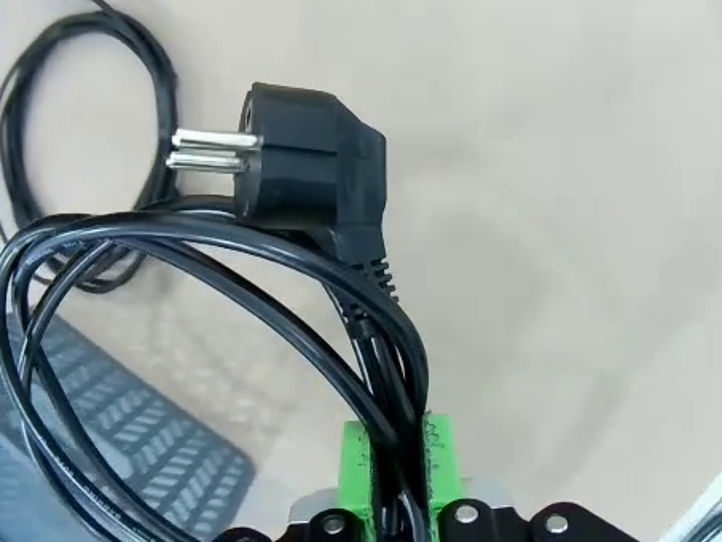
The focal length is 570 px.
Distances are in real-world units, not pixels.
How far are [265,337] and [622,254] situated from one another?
0.697 feet

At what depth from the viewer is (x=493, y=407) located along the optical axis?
1.076ft

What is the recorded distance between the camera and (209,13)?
0.299 metres

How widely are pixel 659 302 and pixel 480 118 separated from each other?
0.145 metres

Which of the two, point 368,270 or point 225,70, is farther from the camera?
point 225,70

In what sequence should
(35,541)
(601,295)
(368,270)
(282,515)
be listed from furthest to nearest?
(35,541) > (282,515) > (601,295) > (368,270)

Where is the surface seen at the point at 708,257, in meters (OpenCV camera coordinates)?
(0.196, -0.010, 0.285)

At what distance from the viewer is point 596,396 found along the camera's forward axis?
0.315m

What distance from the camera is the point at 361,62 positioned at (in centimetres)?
29.3

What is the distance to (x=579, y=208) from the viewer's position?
292 mm

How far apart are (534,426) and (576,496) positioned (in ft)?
0.206

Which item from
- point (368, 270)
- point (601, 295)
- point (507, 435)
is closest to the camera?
point (368, 270)

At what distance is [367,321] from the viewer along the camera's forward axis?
0.134 meters

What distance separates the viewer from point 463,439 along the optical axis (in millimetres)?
336

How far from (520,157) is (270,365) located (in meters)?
0.190

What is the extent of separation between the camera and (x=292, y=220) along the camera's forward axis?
126mm

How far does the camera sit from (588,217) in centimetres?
29.2

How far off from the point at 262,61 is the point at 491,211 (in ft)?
0.494

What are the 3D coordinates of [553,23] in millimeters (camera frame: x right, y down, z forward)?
(98, -131, 271)

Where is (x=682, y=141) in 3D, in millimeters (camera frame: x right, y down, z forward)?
(173, -73, 273)

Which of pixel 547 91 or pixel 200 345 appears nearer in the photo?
pixel 547 91

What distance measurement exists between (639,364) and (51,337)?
0.372 meters

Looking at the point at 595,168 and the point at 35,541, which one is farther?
the point at 35,541
